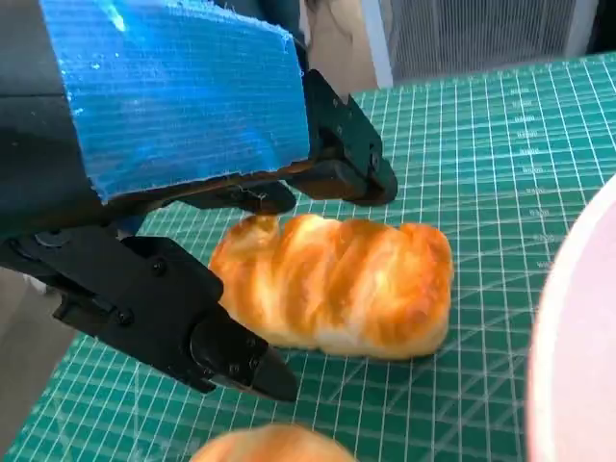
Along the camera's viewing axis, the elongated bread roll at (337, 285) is 14.8 centimeters out.
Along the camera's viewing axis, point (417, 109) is 27.0 centimeters out.
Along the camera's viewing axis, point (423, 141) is 24.8 centimeters out.
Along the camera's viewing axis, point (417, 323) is 13.8 centimeters out.
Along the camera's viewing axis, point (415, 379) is 16.0 centimeters out.
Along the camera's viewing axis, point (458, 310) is 17.2 centimeters out.
